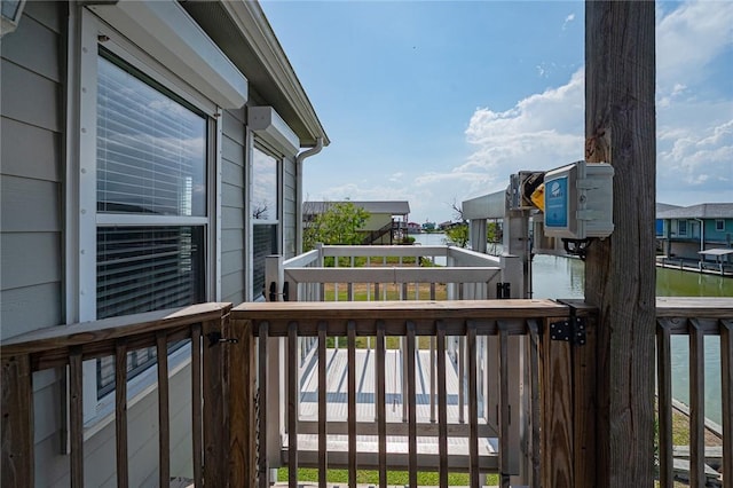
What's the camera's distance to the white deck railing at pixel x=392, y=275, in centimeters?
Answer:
About 198.4 cm
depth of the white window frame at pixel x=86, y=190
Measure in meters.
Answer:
About 1.461 m
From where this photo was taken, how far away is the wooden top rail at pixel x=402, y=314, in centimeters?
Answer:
About 142.8 cm
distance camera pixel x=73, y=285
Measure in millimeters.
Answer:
About 1420 mm
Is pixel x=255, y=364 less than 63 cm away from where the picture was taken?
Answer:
No
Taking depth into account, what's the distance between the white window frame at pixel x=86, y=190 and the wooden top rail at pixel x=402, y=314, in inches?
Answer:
About 48.2 in
